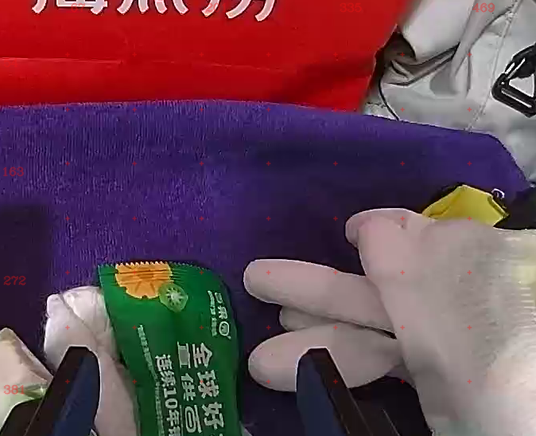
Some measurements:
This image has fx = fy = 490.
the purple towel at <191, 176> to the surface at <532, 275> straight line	16.5 centimetres.
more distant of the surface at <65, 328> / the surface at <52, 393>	The surface at <65, 328>.
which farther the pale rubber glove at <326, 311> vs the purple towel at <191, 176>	The purple towel.
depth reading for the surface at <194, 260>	20.5 centimetres.
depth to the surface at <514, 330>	18.3 centimetres.
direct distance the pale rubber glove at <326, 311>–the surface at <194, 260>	6.0 centimetres.
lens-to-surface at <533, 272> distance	20.2 centimetres.
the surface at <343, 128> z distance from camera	23.5 centimetres.
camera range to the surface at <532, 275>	20.1 centimetres.
